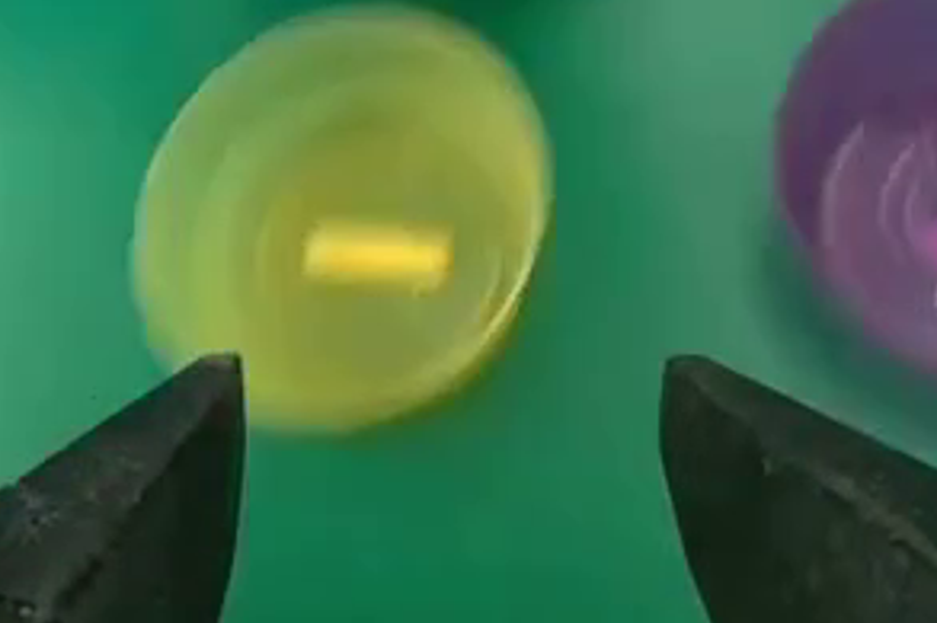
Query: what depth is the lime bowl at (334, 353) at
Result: 306 mm.
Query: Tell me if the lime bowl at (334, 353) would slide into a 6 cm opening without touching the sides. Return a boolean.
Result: False
